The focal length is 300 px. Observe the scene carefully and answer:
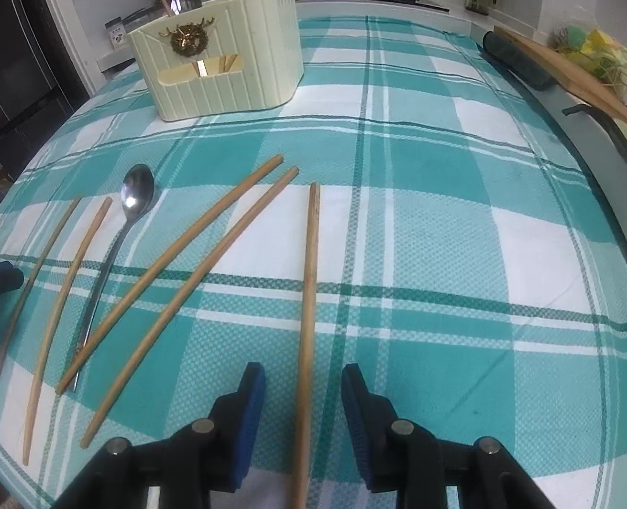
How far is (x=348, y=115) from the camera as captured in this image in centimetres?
25.3

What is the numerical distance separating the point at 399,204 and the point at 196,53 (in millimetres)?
230

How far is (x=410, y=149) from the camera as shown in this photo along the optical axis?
220mm

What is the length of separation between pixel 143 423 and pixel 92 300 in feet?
0.321

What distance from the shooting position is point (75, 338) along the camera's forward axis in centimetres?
14.5

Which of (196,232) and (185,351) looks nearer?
(185,351)

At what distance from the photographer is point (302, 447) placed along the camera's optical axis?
0.362 ft

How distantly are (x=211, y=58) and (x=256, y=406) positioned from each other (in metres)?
0.285

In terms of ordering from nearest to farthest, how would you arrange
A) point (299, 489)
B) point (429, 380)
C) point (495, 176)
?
point (299, 489)
point (429, 380)
point (495, 176)

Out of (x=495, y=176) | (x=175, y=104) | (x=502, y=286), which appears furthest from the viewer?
(x=175, y=104)

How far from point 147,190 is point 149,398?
0.152 m

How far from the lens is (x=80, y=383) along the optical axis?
12.7 cm

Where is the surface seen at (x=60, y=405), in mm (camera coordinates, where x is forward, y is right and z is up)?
(117, -165, -91)

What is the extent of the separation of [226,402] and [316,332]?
0.068m

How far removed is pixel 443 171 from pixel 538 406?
6.81 inches

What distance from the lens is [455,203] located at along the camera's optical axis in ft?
0.606

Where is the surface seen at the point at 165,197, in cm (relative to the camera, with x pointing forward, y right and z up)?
(21.1, -11.7, 4.9)

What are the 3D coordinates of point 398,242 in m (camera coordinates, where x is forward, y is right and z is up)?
(0.169, 0.050, 0.008)

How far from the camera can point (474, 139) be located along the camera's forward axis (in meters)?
0.231

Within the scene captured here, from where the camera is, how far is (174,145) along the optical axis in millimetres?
251

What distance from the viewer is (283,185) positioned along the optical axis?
20.0 centimetres
